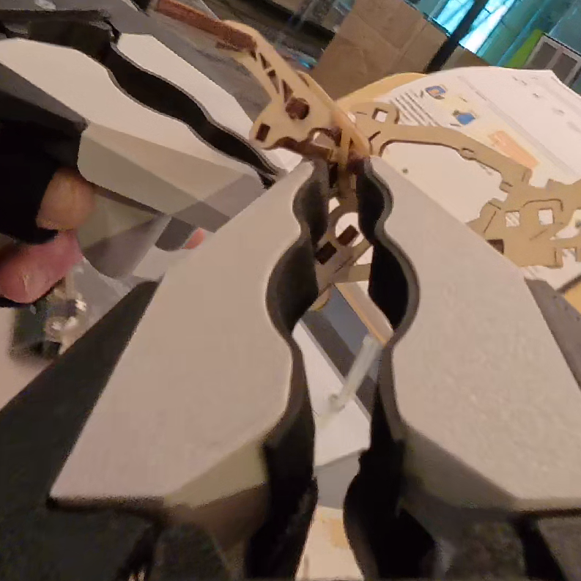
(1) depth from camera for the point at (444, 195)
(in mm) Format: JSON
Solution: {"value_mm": 541}
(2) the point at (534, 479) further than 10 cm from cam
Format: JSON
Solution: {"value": false}
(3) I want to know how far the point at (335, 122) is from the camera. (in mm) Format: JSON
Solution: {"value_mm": 143}
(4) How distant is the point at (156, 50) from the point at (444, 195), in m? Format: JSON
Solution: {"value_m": 0.395}
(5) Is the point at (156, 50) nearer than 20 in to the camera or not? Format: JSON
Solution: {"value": true}
